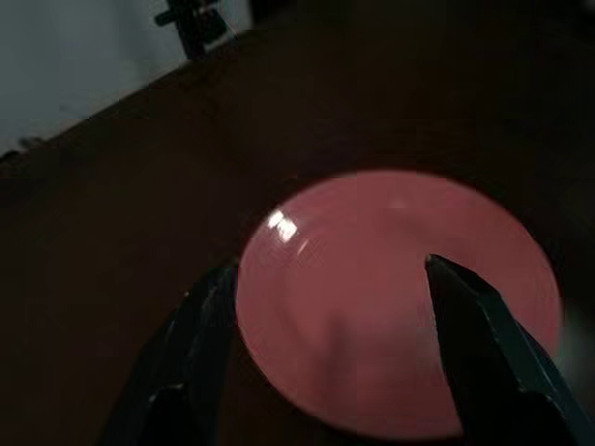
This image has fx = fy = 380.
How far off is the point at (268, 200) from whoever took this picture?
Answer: 314 millimeters or so.
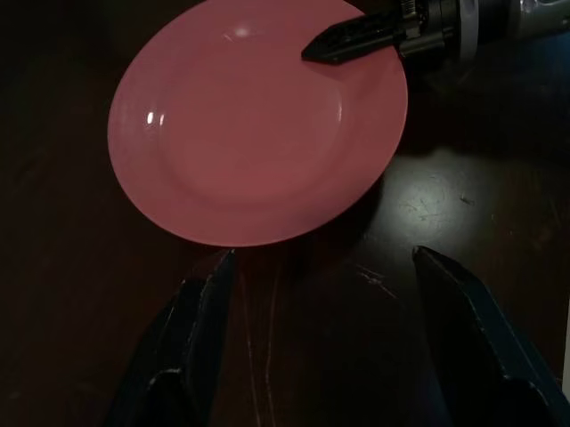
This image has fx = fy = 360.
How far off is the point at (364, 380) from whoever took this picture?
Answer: 184 millimeters or so.
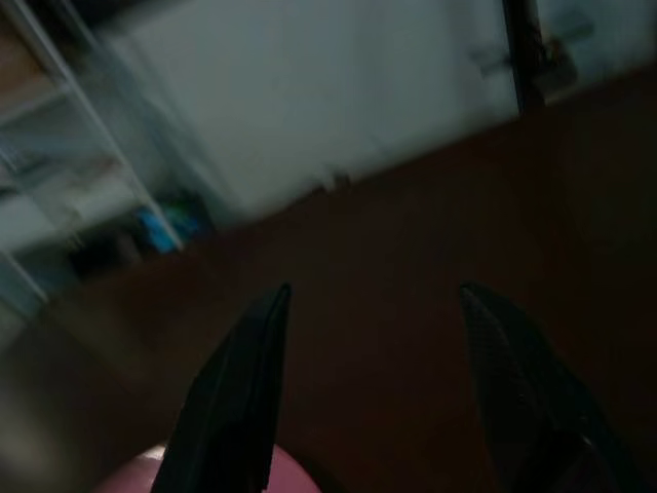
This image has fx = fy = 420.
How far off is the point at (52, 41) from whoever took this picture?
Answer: 998 millimeters or so.
